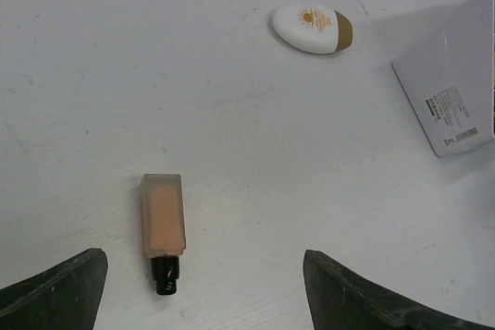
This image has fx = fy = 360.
Of the square foundation bottle at 162,209 and the white oval compact at 312,28, the manipulator's fingertips sit nearer to the square foundation bottle.
